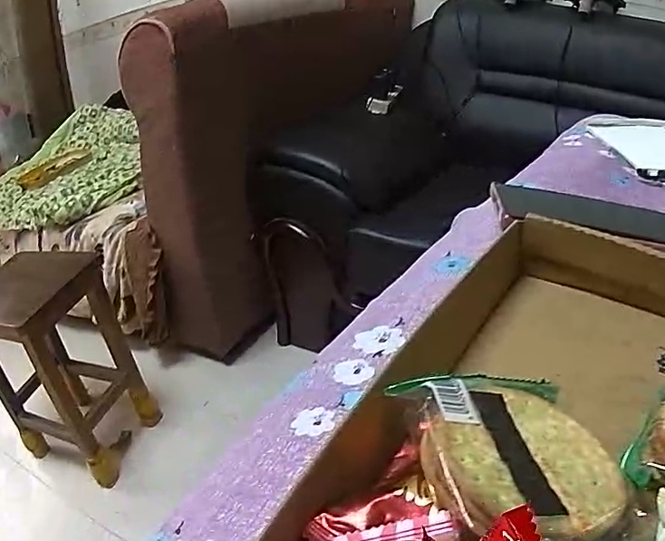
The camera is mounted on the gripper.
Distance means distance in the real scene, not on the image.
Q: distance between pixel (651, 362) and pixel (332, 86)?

~136.8 cm

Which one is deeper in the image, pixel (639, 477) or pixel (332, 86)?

pixel (332, 86)

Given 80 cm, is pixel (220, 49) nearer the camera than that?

no

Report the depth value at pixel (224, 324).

~144.1 cm

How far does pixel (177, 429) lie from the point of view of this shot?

~132.5 cm

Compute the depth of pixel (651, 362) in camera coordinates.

~24.4 cm

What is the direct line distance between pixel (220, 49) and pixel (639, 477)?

~118.7 cm

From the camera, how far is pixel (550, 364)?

~25.1 cm

